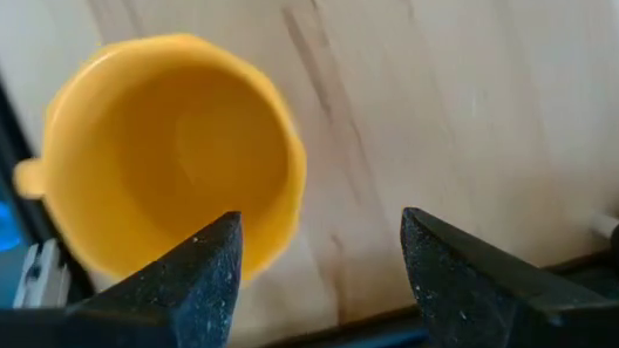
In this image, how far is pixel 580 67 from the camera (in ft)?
0.664

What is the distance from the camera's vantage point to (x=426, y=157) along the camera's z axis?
21.5cm

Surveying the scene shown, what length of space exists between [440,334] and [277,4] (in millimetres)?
175

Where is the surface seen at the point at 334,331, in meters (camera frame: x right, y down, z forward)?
(0.015, 0.095, 0.236)

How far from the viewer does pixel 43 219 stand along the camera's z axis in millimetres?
227

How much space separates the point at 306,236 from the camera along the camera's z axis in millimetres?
228

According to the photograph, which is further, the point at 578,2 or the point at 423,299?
the point at 578,2

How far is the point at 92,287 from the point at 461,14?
0.892 ft

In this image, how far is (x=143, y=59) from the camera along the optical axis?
0.122 m

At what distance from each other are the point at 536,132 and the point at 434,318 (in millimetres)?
160

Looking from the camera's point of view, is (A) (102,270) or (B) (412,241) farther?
(A) (102,270)

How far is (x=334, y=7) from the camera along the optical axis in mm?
200

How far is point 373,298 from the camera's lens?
0.234 m

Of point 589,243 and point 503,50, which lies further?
point 589,243

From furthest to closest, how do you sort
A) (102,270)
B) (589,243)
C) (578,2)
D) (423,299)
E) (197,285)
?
(589,243) > (578,2) > (102,270) > (423,299) > (197,285)

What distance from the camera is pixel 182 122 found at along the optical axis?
0.207 m

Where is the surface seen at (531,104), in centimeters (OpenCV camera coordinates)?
(11.7, -3.7, 20.7)

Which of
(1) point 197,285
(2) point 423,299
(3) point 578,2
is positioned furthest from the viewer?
(3) point 578,2

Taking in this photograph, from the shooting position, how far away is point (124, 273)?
133 mm

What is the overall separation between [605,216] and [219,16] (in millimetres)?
238

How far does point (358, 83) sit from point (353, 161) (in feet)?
0.140

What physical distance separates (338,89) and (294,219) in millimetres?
106

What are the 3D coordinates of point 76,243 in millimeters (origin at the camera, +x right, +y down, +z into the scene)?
(-81, 24, 128)
